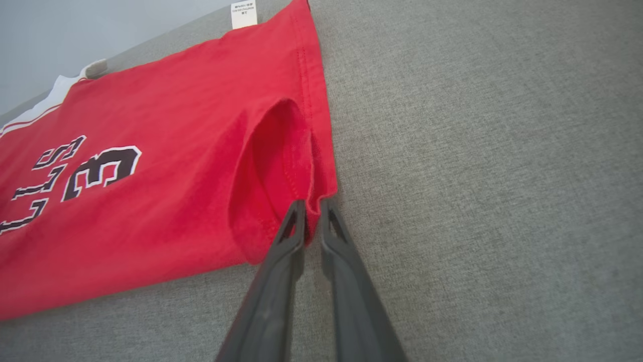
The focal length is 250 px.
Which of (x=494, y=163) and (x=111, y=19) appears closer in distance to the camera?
(x=494, y=163)

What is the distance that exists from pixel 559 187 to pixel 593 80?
73mm

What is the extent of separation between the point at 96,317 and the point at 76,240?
53 millimetres

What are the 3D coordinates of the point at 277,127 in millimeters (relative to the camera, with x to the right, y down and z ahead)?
(-25, -30, 142)

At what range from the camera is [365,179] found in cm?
13.3

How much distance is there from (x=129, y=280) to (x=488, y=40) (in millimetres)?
270

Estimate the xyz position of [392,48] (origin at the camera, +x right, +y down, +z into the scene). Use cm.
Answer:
(5.2, -9.6, 17.8)

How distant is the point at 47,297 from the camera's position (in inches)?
5.80

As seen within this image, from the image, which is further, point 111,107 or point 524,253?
point 111,107

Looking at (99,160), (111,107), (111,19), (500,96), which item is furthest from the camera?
(111,19)

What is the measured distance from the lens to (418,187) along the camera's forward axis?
0.405 feet

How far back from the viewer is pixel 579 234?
3.86 inches

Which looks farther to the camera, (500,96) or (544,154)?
(500,96)

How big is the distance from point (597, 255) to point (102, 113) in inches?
13.52

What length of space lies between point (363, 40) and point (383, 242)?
0.513ft

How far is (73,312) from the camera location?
0.480 ft

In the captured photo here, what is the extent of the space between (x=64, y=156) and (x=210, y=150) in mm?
162

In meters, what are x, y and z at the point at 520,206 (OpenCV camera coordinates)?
(0.089, 0.012, 0.108)

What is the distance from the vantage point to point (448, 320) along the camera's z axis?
10.0cm

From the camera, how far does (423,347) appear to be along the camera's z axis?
0.099m

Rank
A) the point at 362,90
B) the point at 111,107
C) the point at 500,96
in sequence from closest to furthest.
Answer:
the point at 500,96 < the point at 362,90 < the point at 111,107

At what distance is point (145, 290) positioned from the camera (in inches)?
5.56

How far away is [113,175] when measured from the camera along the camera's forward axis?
0.173m
